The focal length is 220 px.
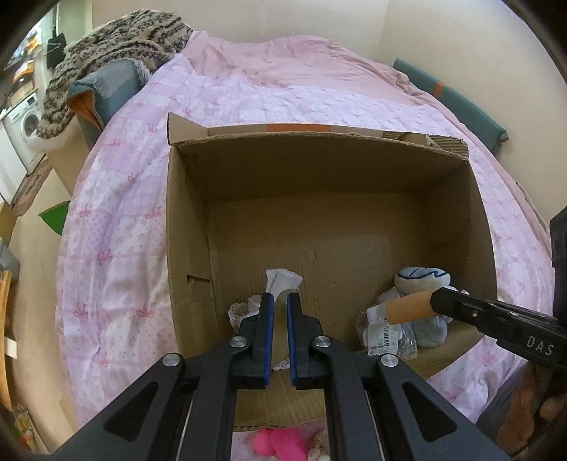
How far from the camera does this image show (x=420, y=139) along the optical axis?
23.1 cm

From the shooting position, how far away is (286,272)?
17.1 cm

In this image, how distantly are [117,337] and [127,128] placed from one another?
33.0 centimetres

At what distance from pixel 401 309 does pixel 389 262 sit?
88 mm

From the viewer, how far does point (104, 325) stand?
6.89 inches

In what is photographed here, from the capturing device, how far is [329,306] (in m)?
0.207

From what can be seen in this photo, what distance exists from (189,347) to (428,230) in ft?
0.948

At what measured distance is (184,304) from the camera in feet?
0.370

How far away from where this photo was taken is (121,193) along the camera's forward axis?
0.243 m

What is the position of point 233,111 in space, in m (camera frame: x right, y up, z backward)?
(-0.110, 0.298, -0.431)

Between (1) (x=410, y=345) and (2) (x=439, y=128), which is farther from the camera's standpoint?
(2) (x=439, y=128)

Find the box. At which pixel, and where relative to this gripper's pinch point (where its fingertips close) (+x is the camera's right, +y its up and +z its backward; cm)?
[184, 227], offset (-6.3, 4.4, -0.2)

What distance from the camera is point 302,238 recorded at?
221 millimetres

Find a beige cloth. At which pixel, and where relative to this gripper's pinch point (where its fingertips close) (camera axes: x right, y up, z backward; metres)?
(279, 332), offset (-0.001, -0.021, 0.004)

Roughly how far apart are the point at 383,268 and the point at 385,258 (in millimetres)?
12

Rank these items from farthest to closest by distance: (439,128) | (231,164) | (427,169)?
(439,128) > (427,169) > (231,164)

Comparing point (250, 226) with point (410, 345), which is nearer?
point (410, 345)

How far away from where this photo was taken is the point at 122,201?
0.249 m

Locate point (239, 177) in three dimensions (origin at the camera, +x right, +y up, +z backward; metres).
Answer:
(-0.035, 0.053, -0.173)

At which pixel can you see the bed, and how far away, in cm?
(116, 220), 23.4 cm

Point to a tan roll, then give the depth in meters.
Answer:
(408, 310), 0.144 meters
